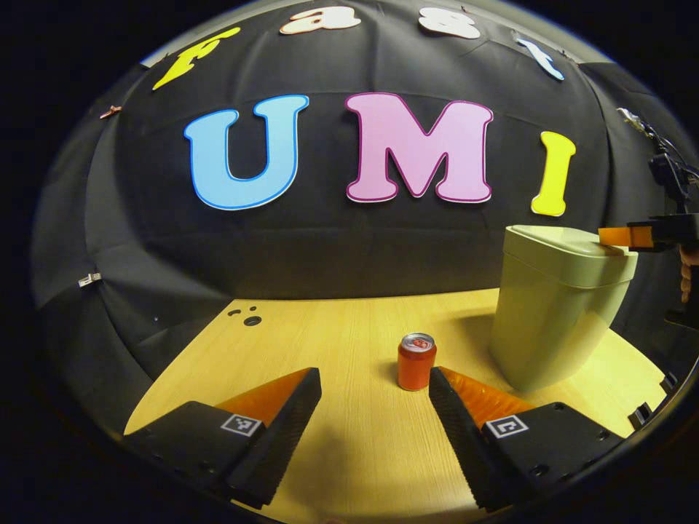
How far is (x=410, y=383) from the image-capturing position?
333 mm

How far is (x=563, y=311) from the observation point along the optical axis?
0.619ft

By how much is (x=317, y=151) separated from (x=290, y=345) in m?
0.506

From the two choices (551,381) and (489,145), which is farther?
(489,145)

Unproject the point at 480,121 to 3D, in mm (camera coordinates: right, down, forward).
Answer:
(308, -401, 405)

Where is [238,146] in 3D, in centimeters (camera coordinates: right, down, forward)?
(-27.6, -31.5, 45.4)

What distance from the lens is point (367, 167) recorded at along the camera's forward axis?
0.490m

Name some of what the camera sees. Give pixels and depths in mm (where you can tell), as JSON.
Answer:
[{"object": "wooden table", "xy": [343, 451]}, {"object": "orange pop can", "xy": [416, 361], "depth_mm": 311}, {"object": "pale green bin", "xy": [555, 320], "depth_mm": 201}]

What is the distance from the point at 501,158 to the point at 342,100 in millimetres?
420

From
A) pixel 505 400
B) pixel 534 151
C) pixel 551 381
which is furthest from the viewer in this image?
pixel 534 151

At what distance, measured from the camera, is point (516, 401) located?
0.243 feet

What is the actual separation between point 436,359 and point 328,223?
427mm

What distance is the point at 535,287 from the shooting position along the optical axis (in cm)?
24.2

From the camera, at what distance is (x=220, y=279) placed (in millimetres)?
643

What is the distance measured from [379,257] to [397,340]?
0.794 ft

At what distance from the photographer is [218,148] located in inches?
17.65

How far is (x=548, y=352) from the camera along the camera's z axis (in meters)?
0.217

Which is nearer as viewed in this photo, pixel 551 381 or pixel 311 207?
pixel 551 381
